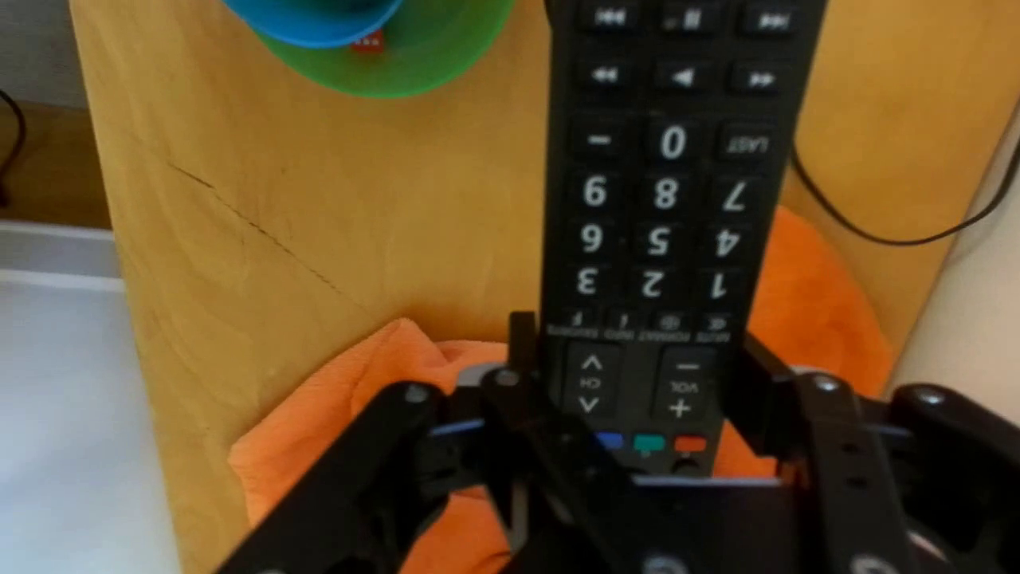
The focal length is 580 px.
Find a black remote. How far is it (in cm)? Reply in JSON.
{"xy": [681, 72], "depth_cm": 10.9}
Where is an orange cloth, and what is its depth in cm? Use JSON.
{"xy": [813, 316], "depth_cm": 33.4}
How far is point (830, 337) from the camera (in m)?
0.341
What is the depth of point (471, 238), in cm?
33.7
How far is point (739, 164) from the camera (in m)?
0.116
